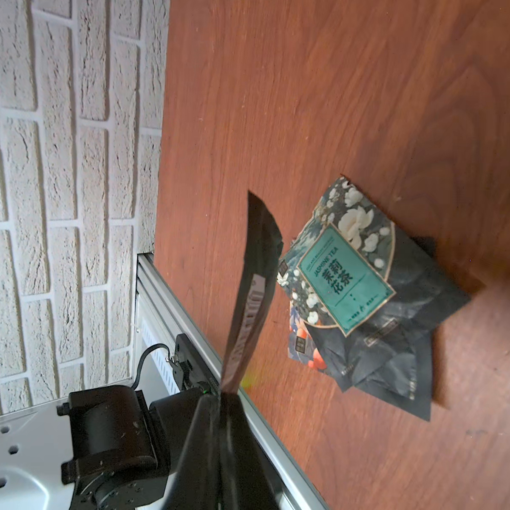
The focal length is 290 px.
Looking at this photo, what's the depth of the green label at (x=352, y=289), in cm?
16.0 cm

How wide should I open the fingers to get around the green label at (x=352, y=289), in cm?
3.5 cm

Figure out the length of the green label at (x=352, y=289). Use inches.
2.0 in

